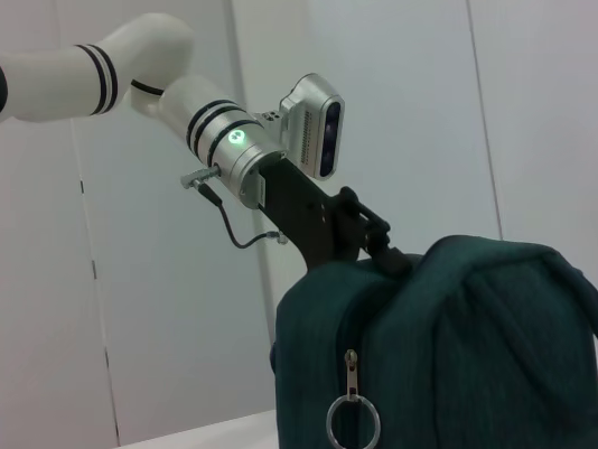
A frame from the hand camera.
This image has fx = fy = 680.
Q: What is the Euclidean distance between point x=165, y=216 and point x=148, y=342? Give it in meters. Number only.
A: 0.26
Q: What is the Euclidean distance between point x=513, y=259 and point x=140, y=242? Give it in meters. Number only.
A: 1.14
Q: What is the Euclidean distance between point x=7, y=202 and point x=96, y=339? Give it in meters. Number only.
A: 0.33
Q: Find the distance between point x=165, y=216 and the camera. Give it in meters. Number only.
A: 1.42
Q: What's the depth of point x=96, y=339 in this frame? Give it in meters. Number only.
A: 1.36
Q: So how far away from us is point x=513, y=259 in this picture? Give it in meters. Number only.
A: 0.35
Q: Is point x=140, y=242 nearer than 2 metres to the camera or not?
A: Yep.
Q: is point x=7, y=202 further away than 3 metres from cam
A: Nope.
